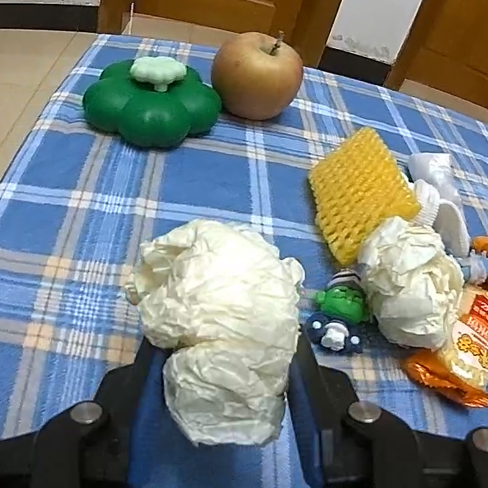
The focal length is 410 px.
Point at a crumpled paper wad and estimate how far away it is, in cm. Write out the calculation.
Position in the image: (220, 323)
Edges: (141, 327), (297, 340)
Size in pixels = sqrt((297 - 141)**2 + (340 - 327)**2) = 157 px
True size ~ 4.2 cm
Distance = focal length * true size / size in pixels = 410 * 4.2 / 157 = 11.0 cm
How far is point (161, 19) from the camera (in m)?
1.797
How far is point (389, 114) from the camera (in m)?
0.385
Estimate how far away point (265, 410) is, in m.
0.099
